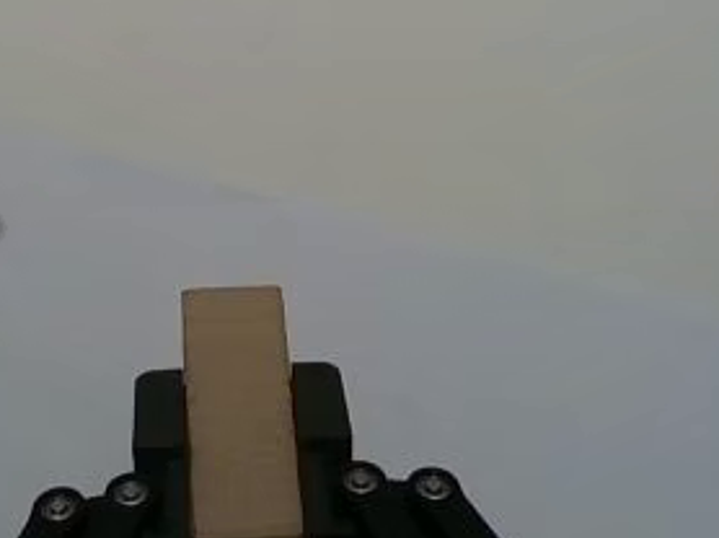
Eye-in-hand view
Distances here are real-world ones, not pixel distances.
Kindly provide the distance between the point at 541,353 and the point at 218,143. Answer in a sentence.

The straight-line distance between the point at 541,353 and the point at 218,143 is 8.7 cm.

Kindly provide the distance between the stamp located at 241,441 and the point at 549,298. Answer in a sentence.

The straight-line distance between the stamp located at 241,441 and the point at 549,298 is 8.2 cm.

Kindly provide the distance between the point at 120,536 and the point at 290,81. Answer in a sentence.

The straight-line distance between the point at 120,536 and the point at 290,81 is 13.5 cm.

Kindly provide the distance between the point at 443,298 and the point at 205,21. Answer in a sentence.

The straight-line distance between the point at 443,298 and the point at 205,21 is 10.1 cm.

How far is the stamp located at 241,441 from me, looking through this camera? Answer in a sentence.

From the look of it, the stamp located at 241,441 is 16.1 cm from the camera.

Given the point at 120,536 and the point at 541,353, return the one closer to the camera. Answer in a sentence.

In the comparison between the point at 120,536 and the point at 541,353, the closer to the camera is the point at 120,536.

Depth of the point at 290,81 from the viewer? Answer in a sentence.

Relative to the camera, the point at 290,81 sits at a depth of 24.9 cm.

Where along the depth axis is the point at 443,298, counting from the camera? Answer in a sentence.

The camera is separated from the point at 443,298 by 21.6 cm.

